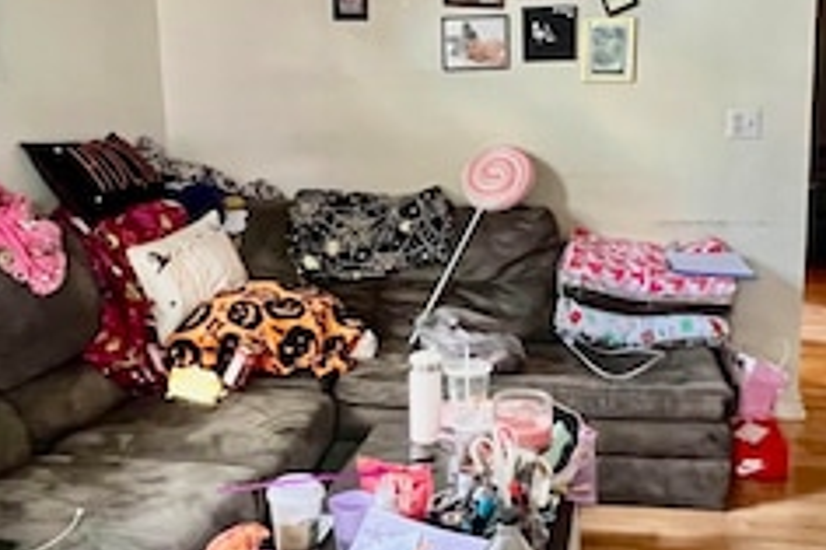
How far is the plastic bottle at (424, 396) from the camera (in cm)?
205.7
